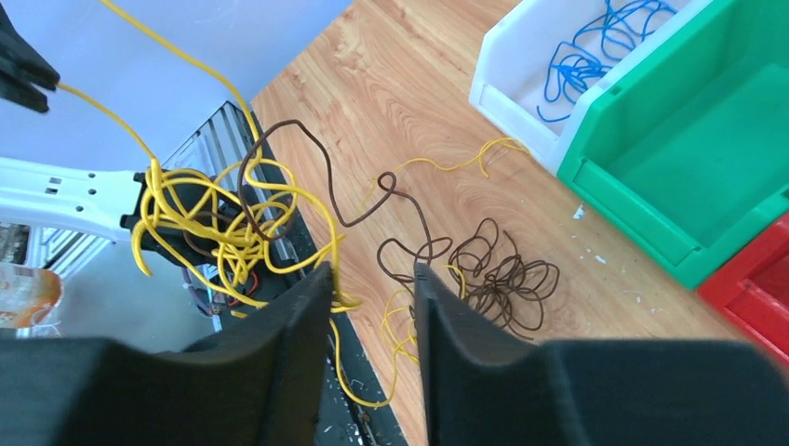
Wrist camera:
forward reach from fingertips to the green plastic bin at pixel (675, 163) (inches):
6
lateral correction for the green plastic bin at pixel (675, 163) (inches; use signs: + is right):
9
the red plastic bin at pixel (746, 290) lateral offset from the fingertips (inches; count right as positive):
8
lateral correction for the white plastic bin at pixel (543, 22):
right
